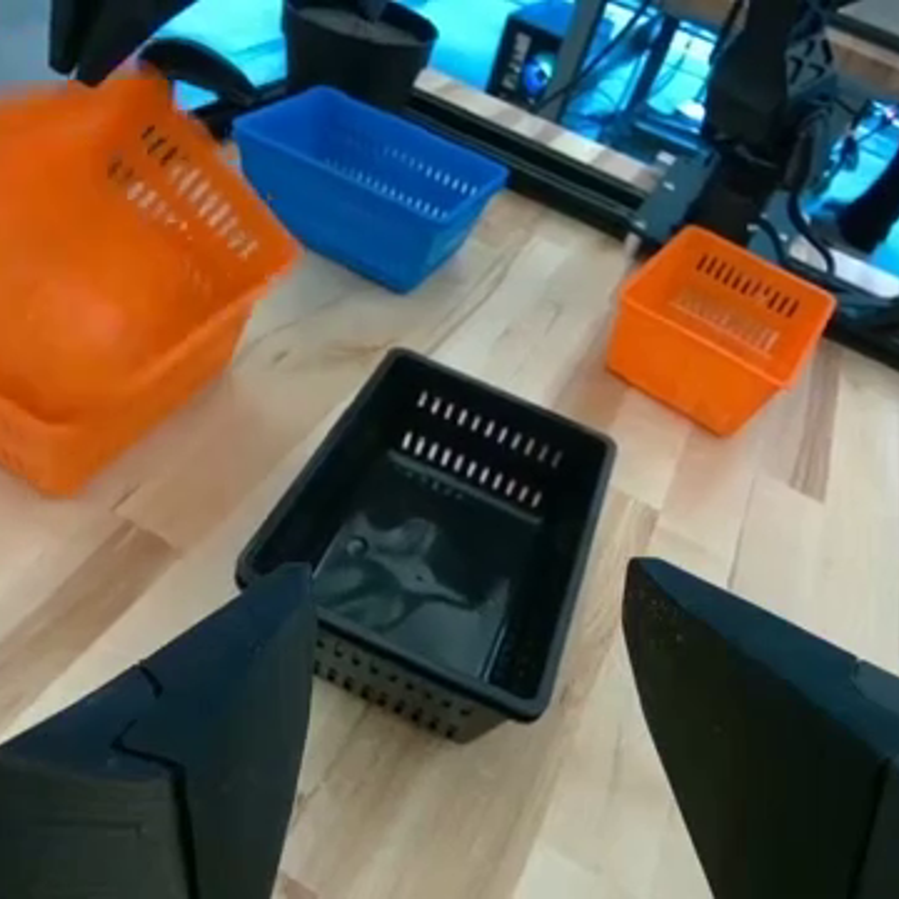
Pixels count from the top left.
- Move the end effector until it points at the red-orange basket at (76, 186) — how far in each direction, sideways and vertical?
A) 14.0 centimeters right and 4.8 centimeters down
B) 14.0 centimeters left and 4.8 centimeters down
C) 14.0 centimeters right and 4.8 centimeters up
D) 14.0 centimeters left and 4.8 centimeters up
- D
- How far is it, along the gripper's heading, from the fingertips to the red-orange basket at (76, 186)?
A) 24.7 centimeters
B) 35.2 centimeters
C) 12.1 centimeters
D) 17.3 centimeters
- A
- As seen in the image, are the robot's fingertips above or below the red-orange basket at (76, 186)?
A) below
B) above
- A
